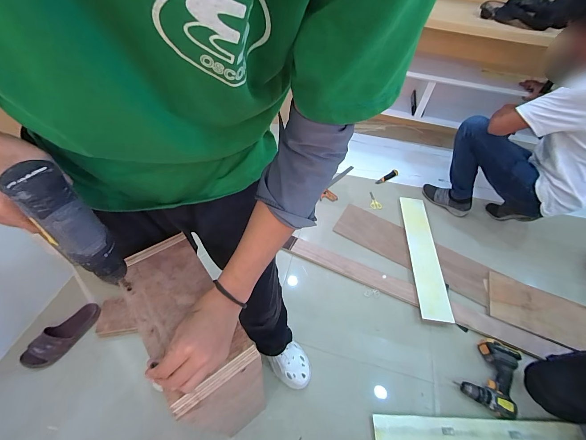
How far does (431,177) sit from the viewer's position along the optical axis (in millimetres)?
1597

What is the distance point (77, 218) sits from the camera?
28.5cm

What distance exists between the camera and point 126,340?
1049 millimetres

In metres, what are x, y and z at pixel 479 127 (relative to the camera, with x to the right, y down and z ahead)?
(0.788, -0.392, 1.173)

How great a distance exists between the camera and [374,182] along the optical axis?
63.61 inches

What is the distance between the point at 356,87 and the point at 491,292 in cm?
130.4

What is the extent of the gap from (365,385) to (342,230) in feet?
2.161

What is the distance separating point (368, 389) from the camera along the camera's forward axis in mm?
934

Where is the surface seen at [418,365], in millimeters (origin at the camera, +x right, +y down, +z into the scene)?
(445, 517, 984)

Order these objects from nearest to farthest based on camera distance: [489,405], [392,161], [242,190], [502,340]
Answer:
[242,190], [489,405], [502,340], [392,161]

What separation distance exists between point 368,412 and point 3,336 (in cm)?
122.9

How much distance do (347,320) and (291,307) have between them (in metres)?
0.227

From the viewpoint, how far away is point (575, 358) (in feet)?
2.688

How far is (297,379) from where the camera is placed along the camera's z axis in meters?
0.904

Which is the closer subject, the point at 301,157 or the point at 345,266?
the point at 301,157

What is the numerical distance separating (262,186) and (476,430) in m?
1.031

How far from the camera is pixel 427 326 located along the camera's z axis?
1072mm

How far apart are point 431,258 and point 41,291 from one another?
5.198 ft

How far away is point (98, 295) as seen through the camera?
1140 mm

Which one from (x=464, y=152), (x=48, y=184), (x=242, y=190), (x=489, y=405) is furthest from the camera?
(x=464, y=152)

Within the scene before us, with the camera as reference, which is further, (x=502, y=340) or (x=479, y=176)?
(x=479, y=176)

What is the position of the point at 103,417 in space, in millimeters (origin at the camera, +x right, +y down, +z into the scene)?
(-608, 632, 888)
